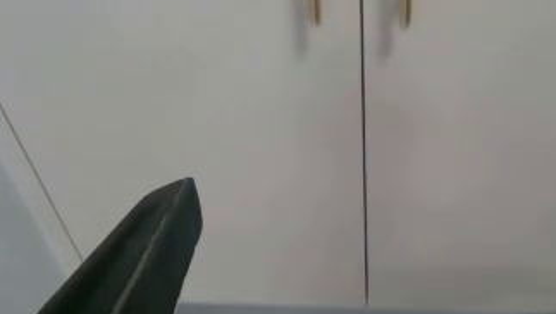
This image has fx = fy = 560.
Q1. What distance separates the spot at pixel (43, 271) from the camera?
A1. 736 millimetres

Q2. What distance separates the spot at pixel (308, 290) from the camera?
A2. 743 millimetres

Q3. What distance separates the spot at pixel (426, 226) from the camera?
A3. 627 millimetres

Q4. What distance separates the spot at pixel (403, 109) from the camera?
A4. 539 millimetres

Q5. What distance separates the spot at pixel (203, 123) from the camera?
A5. 592 millimetres

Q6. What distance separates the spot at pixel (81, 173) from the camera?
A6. 663 millimetres

